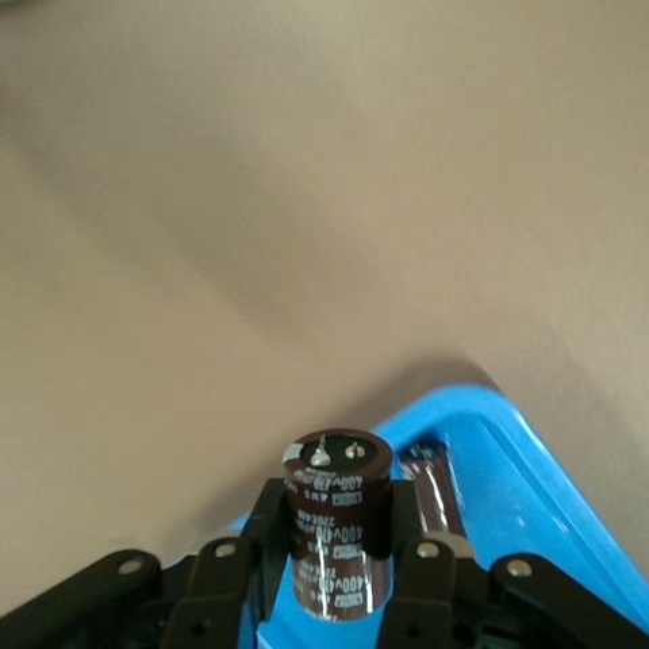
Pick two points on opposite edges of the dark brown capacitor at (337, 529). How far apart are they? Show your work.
Real size ~ 5.1 cm
Edges: (337, 429), (337, 621)
Apparent size = 621 - 429 = 192 px
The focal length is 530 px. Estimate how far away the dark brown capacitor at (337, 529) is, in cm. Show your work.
Distance = focal length * real size / apparent size = 530 * 5.1 / 192 = 14.1 cm
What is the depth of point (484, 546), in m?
0.33
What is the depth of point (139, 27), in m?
0.28
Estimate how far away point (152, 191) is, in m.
0.30
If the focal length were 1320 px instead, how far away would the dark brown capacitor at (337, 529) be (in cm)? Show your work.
Distance = focal length * real size / apparent size = 1320 * 5.1 / 192 = 35.1 cm
